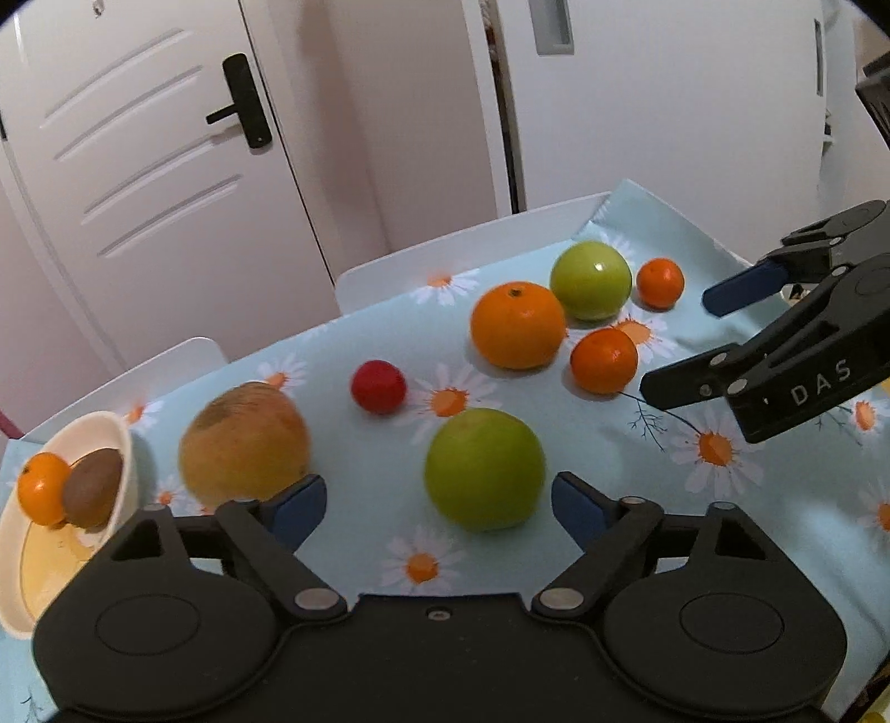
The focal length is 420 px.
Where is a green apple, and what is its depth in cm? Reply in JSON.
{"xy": [485, 469], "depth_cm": 16.2}
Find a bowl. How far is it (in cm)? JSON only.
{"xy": [125, 445], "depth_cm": 22.3}
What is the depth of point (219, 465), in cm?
17.0
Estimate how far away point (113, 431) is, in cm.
25.1
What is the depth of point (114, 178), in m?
0.760
